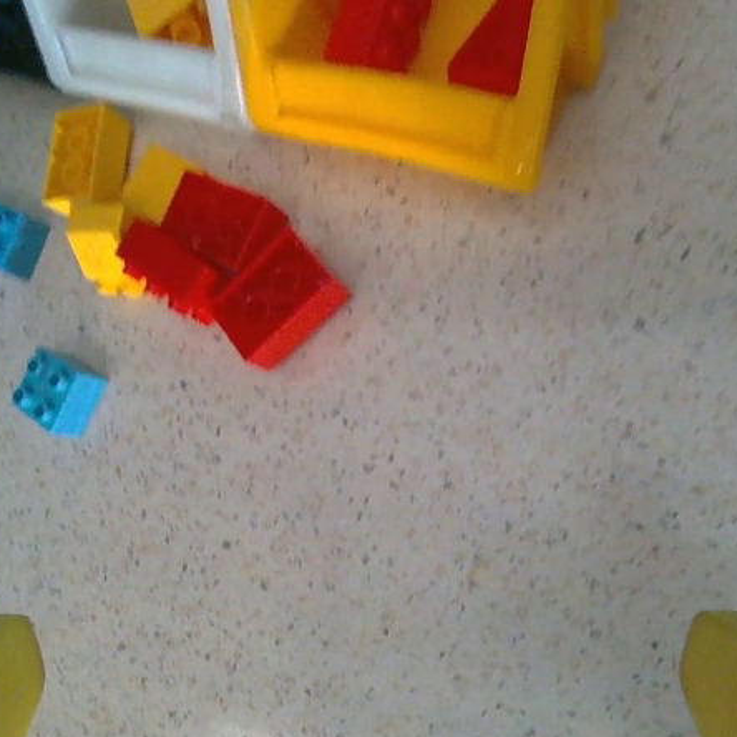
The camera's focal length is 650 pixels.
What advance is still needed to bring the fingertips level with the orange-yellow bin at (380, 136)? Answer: 18.3 centimetres
